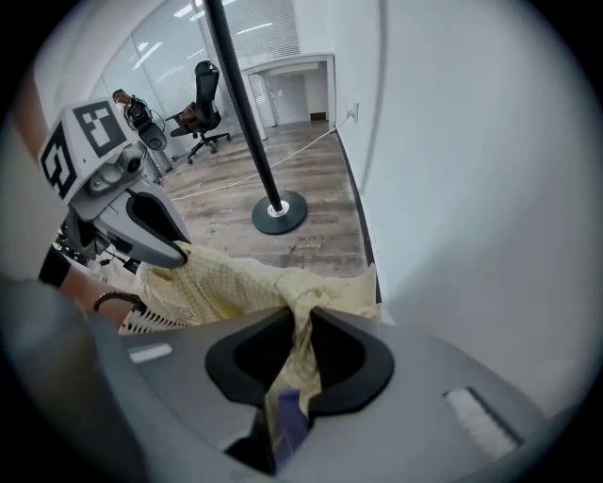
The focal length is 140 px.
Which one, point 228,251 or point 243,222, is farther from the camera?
point 243,222

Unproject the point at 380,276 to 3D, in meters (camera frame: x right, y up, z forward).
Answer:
(0.239, -0.127, 0.404)

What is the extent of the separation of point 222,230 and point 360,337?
0.82m

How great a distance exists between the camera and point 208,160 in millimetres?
1341

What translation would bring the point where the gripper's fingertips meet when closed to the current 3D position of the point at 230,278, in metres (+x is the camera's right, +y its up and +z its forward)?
(-0.065, 0.011, 0.020)

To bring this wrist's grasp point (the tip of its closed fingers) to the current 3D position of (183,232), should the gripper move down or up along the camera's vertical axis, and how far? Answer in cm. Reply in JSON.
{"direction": "up", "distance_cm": 5.8}

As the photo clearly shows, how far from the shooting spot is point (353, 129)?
60.7 centimetres

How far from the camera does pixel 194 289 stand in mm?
133

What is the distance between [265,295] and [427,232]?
0.900ft

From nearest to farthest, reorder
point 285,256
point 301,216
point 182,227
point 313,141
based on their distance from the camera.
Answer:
point 182,227
point 285,256
point 301,216
point 313,141

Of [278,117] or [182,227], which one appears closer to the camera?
[182,227]

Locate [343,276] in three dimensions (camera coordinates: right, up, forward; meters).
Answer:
(0.151, -0.155, 0.521)

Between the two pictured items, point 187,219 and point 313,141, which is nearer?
point 187,219

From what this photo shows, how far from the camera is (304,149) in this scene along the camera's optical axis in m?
1.09

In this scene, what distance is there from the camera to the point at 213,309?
13.5 centimetres

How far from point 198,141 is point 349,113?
7.840ft

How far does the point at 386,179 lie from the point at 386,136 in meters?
0.12

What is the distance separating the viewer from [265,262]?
1.955 feet

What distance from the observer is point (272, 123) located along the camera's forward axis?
161.1cm

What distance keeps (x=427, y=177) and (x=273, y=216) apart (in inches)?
24.72

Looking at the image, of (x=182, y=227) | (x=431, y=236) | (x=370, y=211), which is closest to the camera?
(x=182, y=227)

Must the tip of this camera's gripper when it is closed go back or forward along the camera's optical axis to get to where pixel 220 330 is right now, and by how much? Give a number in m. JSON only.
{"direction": "back", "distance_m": 0.047}

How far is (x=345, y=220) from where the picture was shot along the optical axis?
0.66m

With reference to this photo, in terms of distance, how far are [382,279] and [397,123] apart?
0.42m

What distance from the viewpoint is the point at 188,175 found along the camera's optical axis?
1.24m

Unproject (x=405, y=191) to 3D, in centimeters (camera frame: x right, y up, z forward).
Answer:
(22.6, 10.1, 26.8)

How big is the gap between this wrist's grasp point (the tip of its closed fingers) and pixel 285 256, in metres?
0.50
